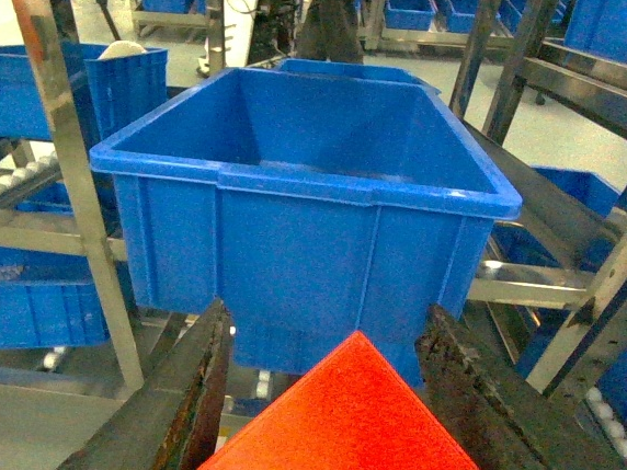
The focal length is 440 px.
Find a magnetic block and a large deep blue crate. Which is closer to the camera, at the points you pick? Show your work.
Magnetic block: pixel (348, 421), depth ≈ 6.3 cm
Large deep blue crate: pixel (309, 219), depth ≈ 36.3 cm
Depths: 6.3 < 36.3
Closer: magnetic block
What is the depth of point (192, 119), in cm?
57.3
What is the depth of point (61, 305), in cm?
86.1
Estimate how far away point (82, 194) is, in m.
0.531
